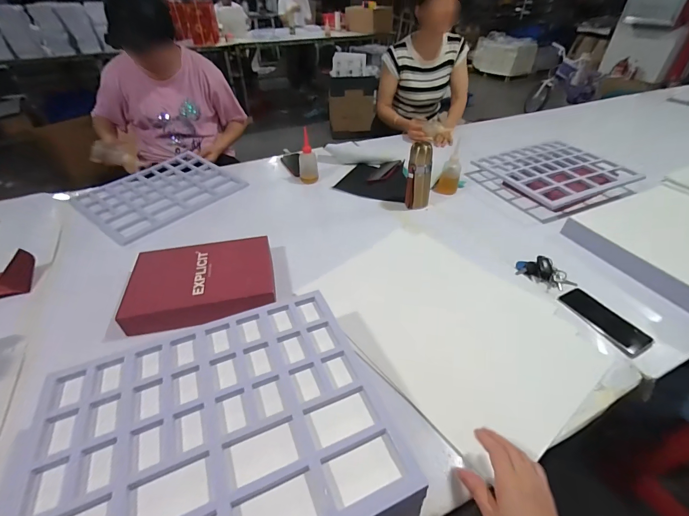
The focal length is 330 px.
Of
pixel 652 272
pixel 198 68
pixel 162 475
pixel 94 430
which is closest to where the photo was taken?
pixel 162 475

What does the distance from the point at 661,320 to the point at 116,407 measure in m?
1.019

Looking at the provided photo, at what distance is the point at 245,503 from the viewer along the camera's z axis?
0.365 metres

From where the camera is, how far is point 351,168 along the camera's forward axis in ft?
4.118

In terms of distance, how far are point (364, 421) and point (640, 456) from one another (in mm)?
1110

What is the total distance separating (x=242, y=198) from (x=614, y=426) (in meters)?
1.406

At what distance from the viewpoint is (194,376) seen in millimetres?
493

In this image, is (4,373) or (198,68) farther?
(198,68)

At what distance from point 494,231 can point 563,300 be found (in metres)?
0.276

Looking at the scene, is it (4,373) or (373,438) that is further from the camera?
(4,373)

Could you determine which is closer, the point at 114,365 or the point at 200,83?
the point at 114,365

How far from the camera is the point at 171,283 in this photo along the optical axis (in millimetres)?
709

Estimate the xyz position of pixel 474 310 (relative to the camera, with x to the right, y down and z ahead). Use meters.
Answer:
(0.279, 0.113, 0.708)

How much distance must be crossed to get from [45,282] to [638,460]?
68.42 inches

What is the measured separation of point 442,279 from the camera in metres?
0.761

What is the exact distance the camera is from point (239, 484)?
377 millimetres

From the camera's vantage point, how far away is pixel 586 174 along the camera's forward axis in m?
1.107

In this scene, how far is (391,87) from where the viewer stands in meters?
1.654

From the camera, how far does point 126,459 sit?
399mm

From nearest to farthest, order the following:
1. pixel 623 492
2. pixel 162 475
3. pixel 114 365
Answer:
1. pixel 162 475
2. pixel 114 365
3. pixel 623 492

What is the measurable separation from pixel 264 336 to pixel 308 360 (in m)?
0.091

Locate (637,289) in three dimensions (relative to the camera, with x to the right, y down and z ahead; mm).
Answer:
(691, 75, 778)

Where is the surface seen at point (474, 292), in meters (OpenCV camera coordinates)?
(0.290, 0.078, 0.735)
